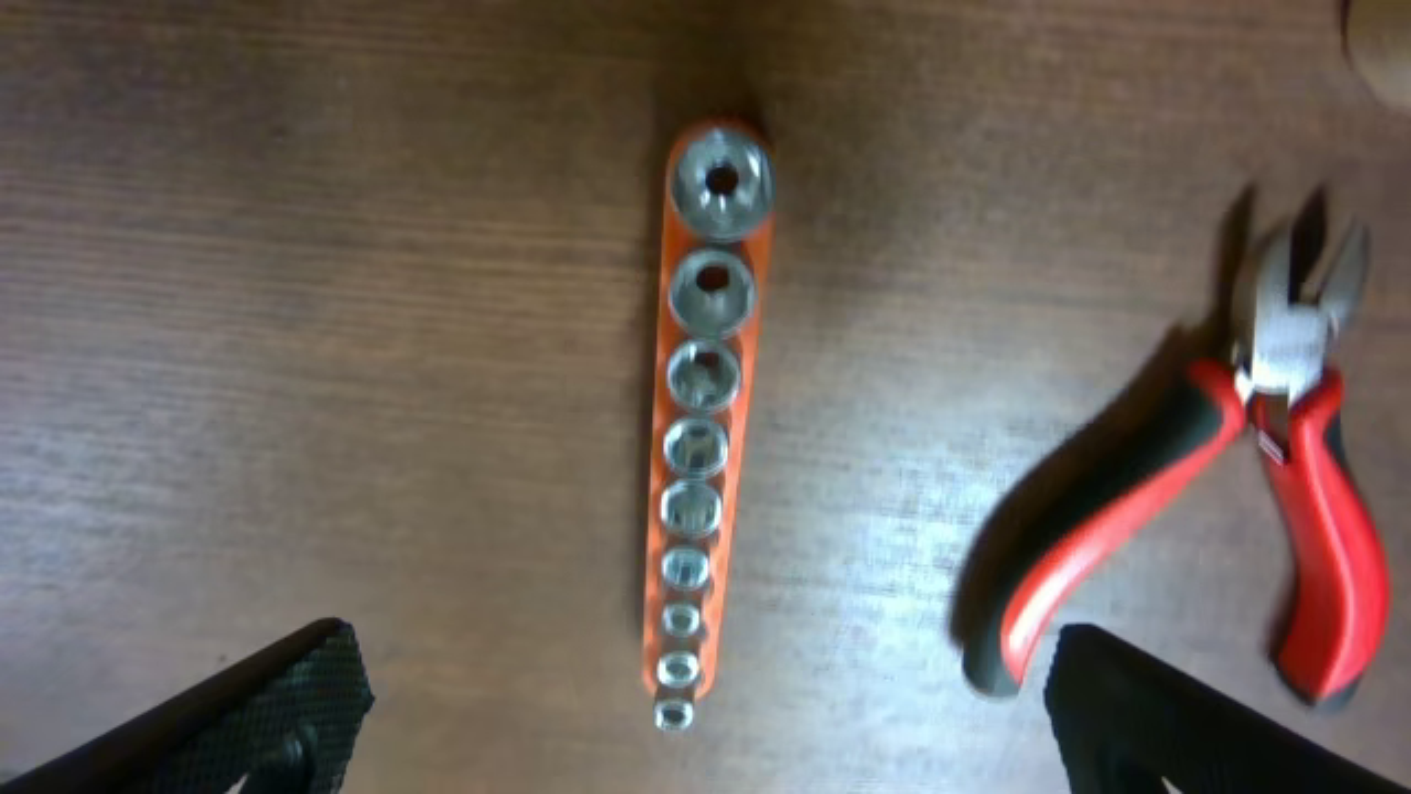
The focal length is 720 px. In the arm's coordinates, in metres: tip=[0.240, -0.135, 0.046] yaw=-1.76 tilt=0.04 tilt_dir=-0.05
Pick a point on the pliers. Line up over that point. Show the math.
Pliers: at (1275, 389)
Spot straight below the gripper: (700, 510)
Offset right in the image ≈ 0.103 m
Offset up in the image ≈ 0.022 m
Image right, in the arm's axes = (cos(yaw), sin(yaw)) = (cos(-1.76), sin(-1.76)) = (-0.188, -0.982)
Image up, in the arm's axes = (-sin(yaw), cos(yaw)) = (0.982, -0.188)
Move = offset right * image right + offset up * image up = 0.103 * (-0.188, -0.982) + 0.022 * (0.982, -0.188) = (0.002, -0.105) m
New position = tip + move = (0.240, -0.135) + (0.002, -0.105) = (0.242, -0.240) m
Length of the move = sqrt(0.002^2 + (-0.105)^2) = 0.105 m
Lined up before the move (within 0.02 m)? 0.105 >= 0.02, so no
